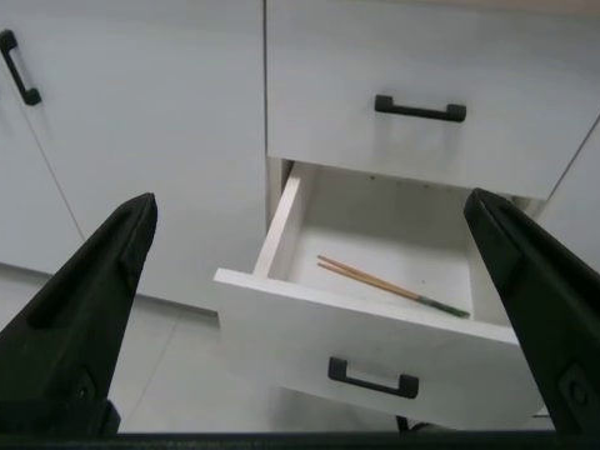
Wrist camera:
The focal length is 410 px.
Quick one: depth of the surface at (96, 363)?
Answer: Looks like 8.5 centimetres.
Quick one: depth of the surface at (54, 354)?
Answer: Looks like 7.1 centimetres.
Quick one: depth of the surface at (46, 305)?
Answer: Looks like 8.1 centimetres.
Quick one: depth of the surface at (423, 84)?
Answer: Looks like 47.0 centimetres.
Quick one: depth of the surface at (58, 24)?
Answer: Looks like 50.6 centimetres.
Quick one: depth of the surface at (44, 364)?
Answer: Looks like 6.9 centimetres.
